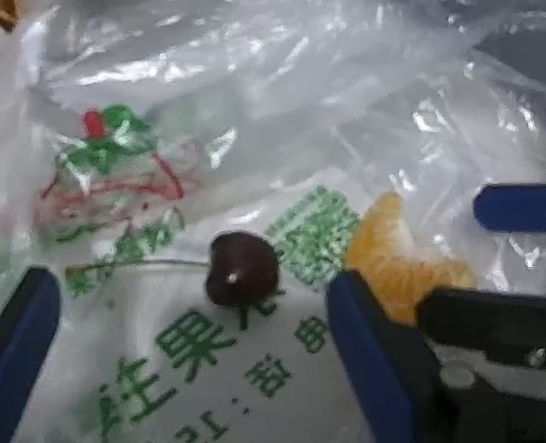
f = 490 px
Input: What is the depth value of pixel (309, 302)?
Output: 18.0 cm
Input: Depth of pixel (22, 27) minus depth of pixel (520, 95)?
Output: -4.6 cm
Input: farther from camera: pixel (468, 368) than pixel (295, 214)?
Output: no
